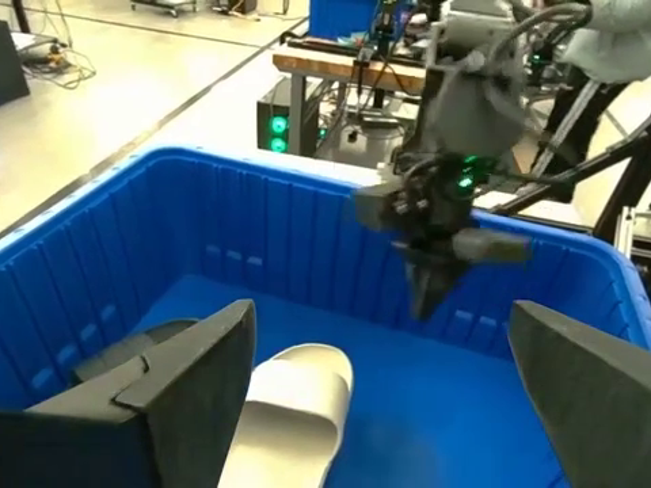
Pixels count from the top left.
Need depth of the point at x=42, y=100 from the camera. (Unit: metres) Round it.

About 3.19 metres.

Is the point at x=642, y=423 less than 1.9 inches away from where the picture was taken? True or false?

False.

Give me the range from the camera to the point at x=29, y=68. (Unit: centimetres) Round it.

About 362 centimetres.

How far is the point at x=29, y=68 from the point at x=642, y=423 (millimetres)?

About 4516 millimetres.

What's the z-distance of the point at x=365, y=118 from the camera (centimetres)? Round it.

About 291 centimetres.

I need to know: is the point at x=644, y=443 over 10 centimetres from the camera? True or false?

False.

